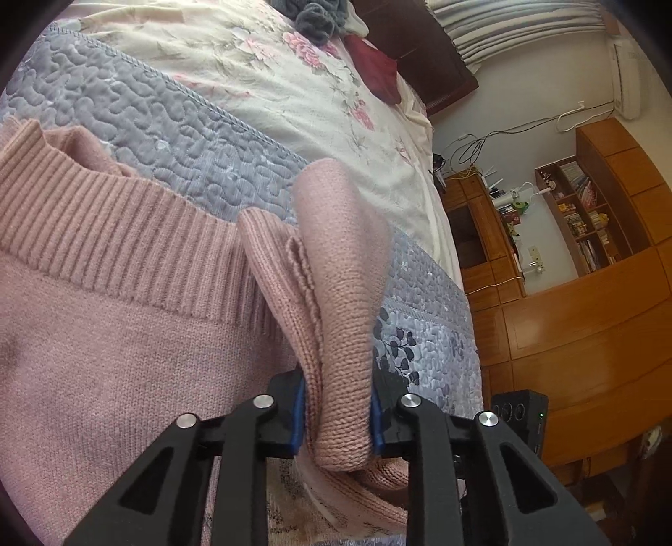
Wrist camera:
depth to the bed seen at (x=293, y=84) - 14 inches.
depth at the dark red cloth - 29 inches.
